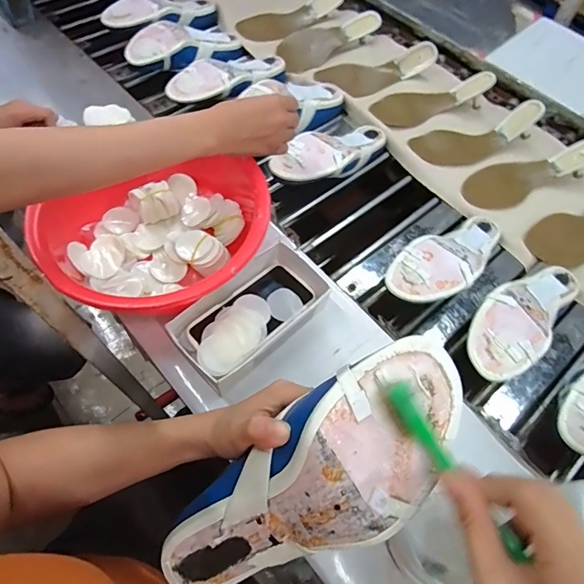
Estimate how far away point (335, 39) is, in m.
0.901
